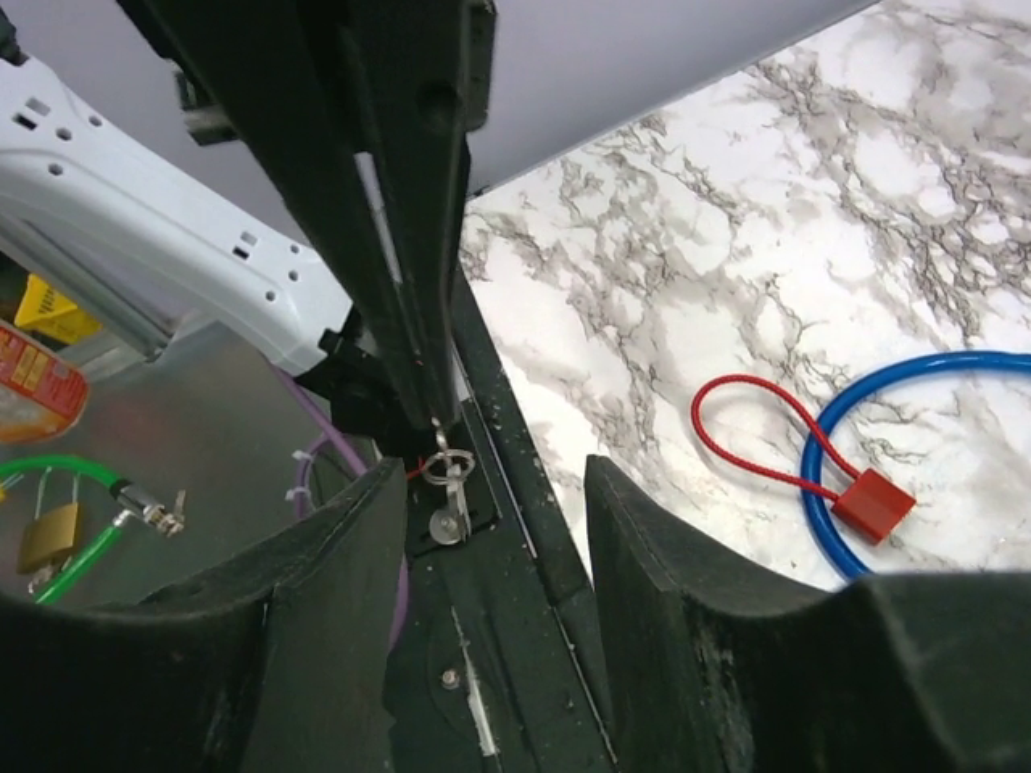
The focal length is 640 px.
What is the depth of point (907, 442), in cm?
38.7
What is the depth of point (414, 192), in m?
0.12
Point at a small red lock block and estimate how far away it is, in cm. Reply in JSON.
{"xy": [872, 506], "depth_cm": 35.6}
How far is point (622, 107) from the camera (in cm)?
66.8
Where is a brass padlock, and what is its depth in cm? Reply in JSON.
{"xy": [52, 538], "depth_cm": 54.2}
